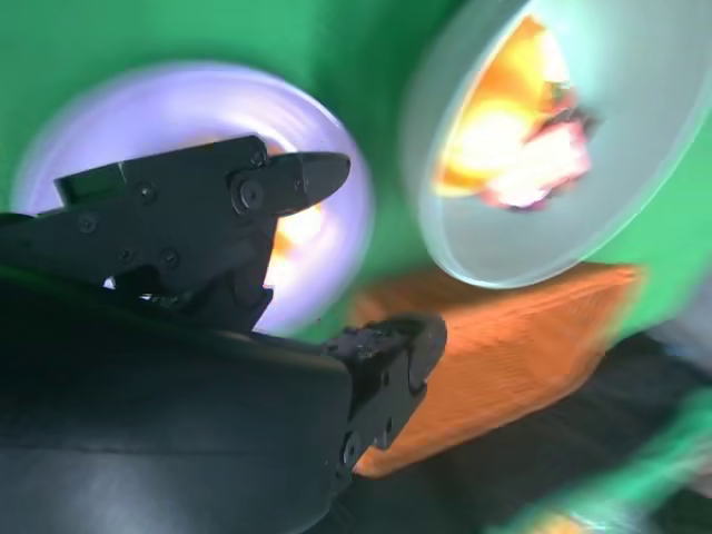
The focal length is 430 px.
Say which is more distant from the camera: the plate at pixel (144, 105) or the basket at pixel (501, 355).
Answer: The basket
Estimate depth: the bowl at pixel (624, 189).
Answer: 312 millimetres
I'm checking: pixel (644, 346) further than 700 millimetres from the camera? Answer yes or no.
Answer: Yes
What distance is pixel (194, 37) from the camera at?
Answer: 212 millimetres
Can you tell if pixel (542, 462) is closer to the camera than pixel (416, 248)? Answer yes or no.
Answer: No
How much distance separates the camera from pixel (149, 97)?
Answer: 219 millimetres
